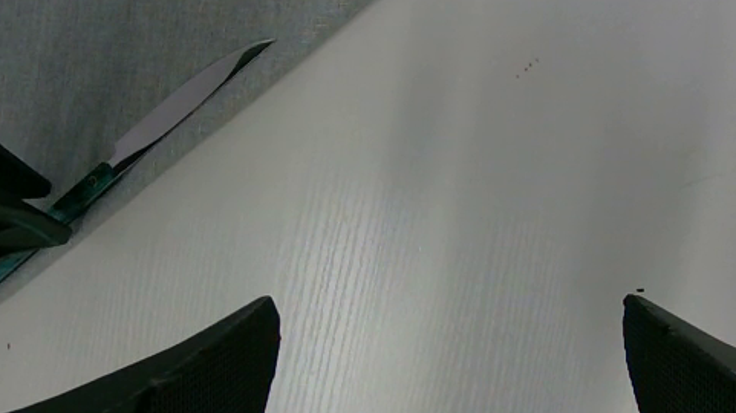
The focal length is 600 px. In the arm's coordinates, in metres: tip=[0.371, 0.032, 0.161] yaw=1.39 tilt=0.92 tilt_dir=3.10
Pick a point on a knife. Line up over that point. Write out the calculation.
Knife: pixel (201, 87)
Spot straight below the gripper: (506, 277)
Gap right in the picture ~ -0.168 m
Gap up in the picture ~ 0.106 m
Picture right, in the arm's axes = (cos(yaw), sin(yaw)) = (cos(1.39), sin(1.39)) = (0.180, 0.984)
Picture up, in the arm's axes = (-sin(yaw), cos(yaw)) = (-0.984, 0.180)
Move = gap right * picture right + gap up * picture up = -0.168 * (0.180, 0.984) + 0.106 * (-0.984, 0.180) = (-0.135, -0.146) m
Goal = tip + move = (0.371, 0.032) + (-0.135, -0.146) = (0.236, -0.114) m
Distance to move = sqrt((-0.135)**2 + (-0.146)**2) = 0.199 m
Lined up already (within 0.02 m)? 0.199 >= 0.02, so no
